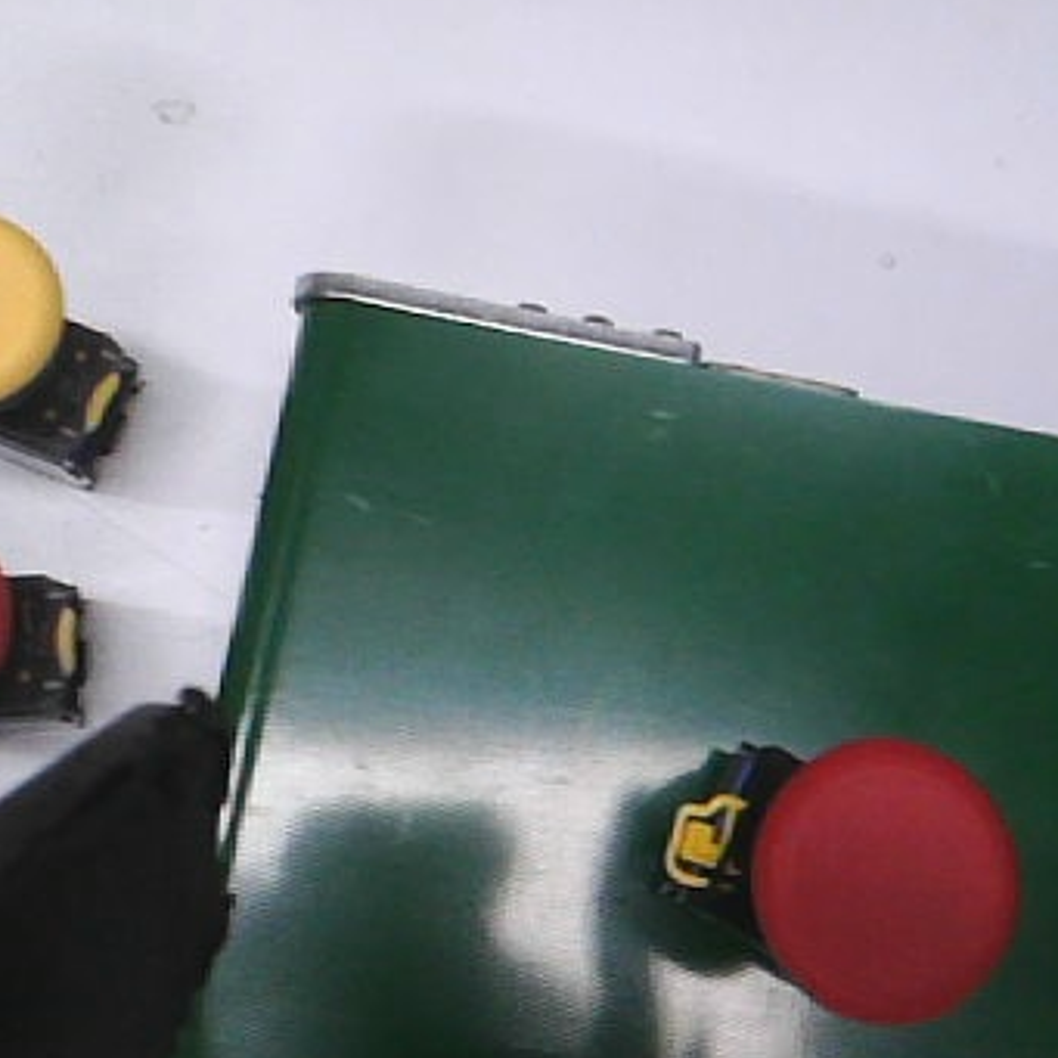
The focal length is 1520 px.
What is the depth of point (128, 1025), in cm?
10.3
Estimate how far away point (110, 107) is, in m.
0.369
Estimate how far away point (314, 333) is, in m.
0.294
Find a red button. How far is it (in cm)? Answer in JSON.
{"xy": [888, 870], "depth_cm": 19.6}
